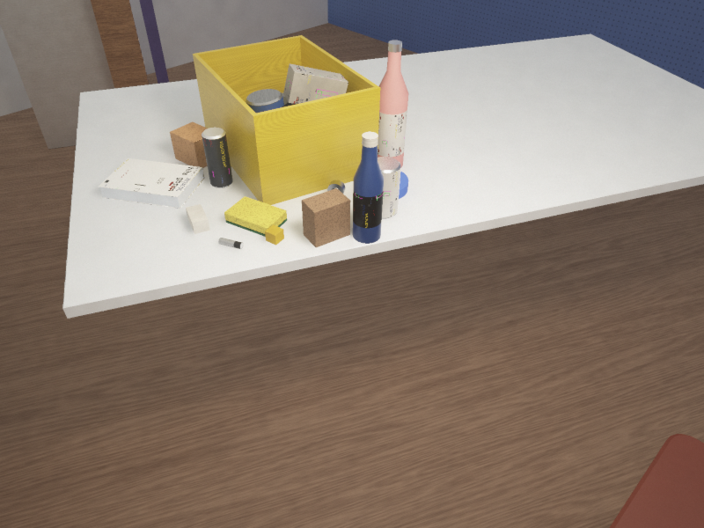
* **depth of the book @ [152, 183]:** 4.1 ft
* **the box @ [189, 144] to the book @ [152, 183] straight line:** 0.5 ft
* **camera depth of the surface at [256, 225]:** 3.8 ft
* **the block @ [197, 218] depth (from camera):** 3.8 ft
* **the box @ [189, 144] depth (from camera):** 4.4 ft
* **estimated depth of the surface at [620, 156]:** 4.7 ft
* **the bottle @ [392, 106] camera distance:** 4.1 ft
